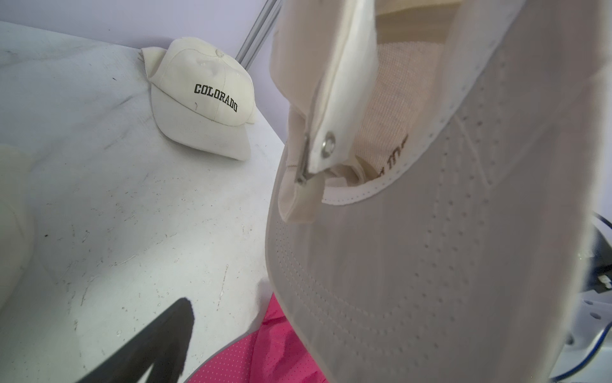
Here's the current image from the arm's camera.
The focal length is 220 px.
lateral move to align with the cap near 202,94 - 17 centimeters to the left
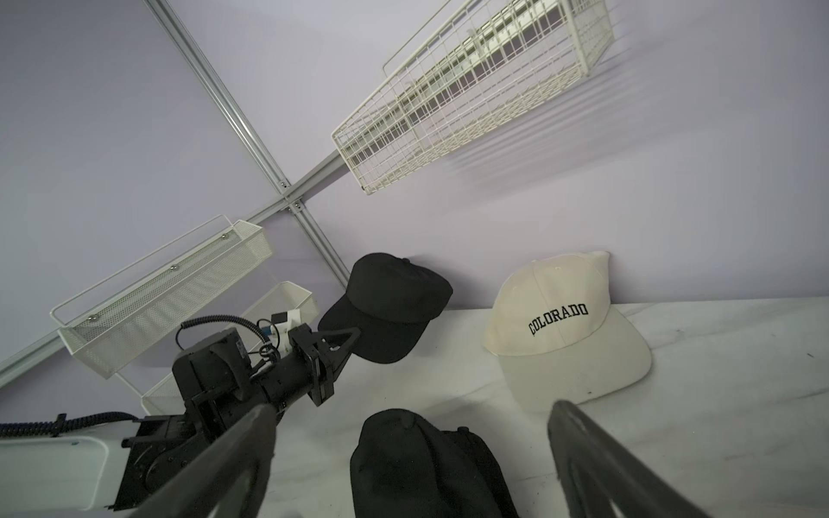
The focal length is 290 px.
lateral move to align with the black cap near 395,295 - 3 centimeters to the left
